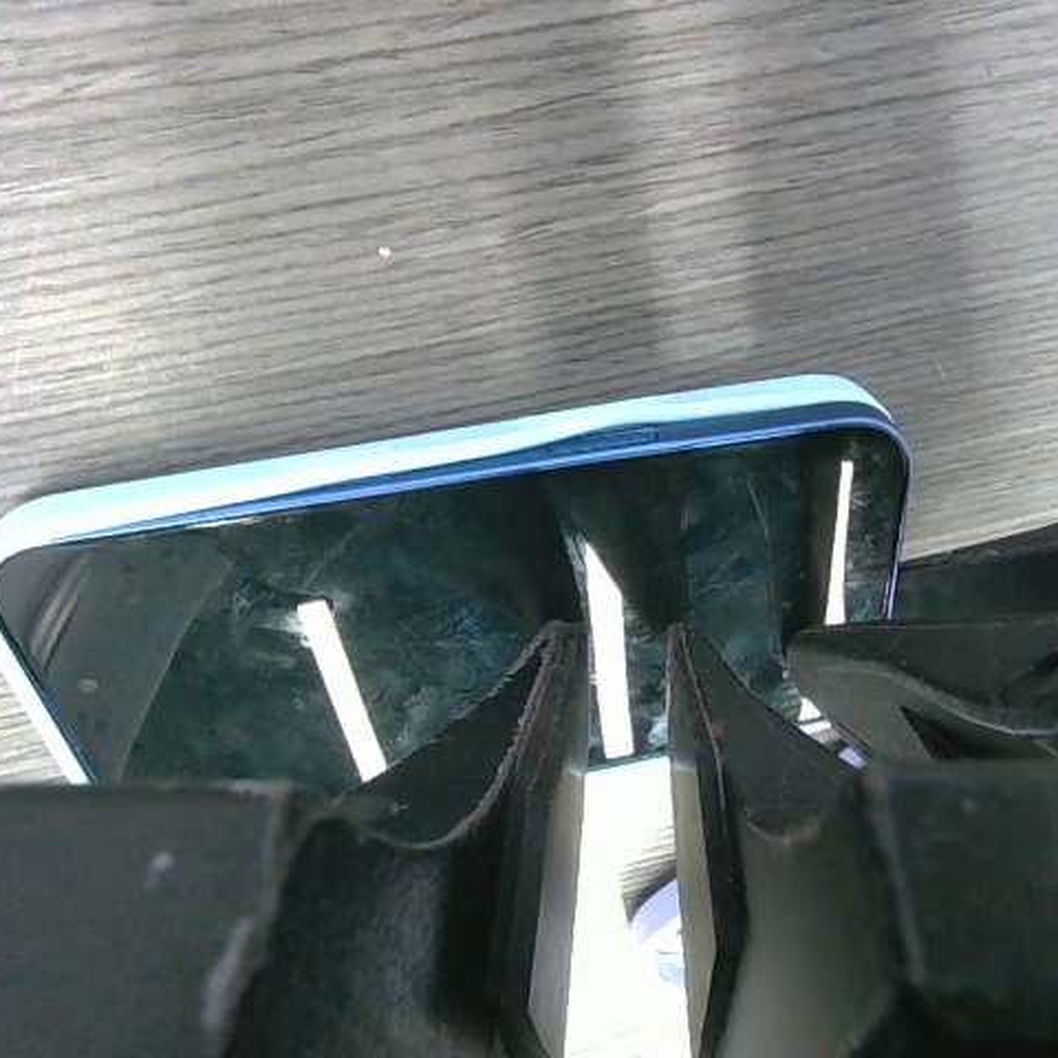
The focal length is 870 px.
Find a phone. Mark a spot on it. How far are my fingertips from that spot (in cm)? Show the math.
Where the fingertips would meet: pixel (624, 640), depth ~ 14.9 cm
Phone: pixel (296, 616), depth ~ 14.1 cm
Ahead = object depth - fingertip depth = 14.1 - 14.9 = -0.8 cm
Right of the fingertips ~ -5.3 cm
Down from the fingertips ~ -0.5 cm
Total distance = sqrt(ahead**2 + right**2 + down**2) = sqrt((-0.8)**2 + (-5.3)**2 + (-0.5)**2) = 5.4 cm
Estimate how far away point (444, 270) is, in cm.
13.1
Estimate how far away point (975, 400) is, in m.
0.162
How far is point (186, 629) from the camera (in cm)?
13.8
